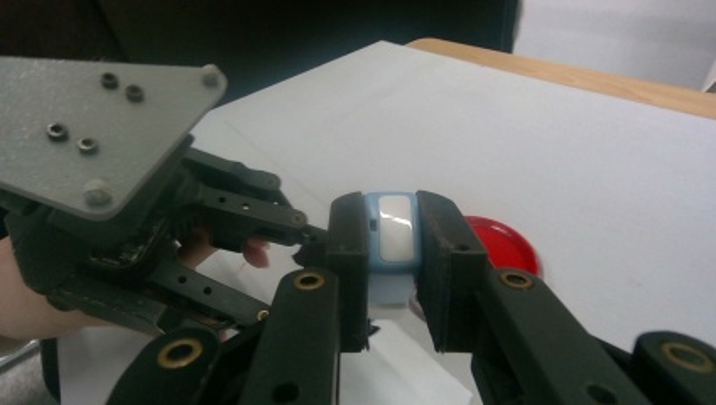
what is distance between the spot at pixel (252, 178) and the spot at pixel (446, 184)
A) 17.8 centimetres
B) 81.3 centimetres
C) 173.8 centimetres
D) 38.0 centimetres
A) 17.8 centimetres
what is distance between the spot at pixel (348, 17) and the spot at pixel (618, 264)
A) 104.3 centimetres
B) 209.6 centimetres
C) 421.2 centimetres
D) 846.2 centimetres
A) 104.3 centimetres
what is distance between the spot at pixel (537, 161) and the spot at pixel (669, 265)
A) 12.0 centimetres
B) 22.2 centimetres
A) 12.0 centimetres
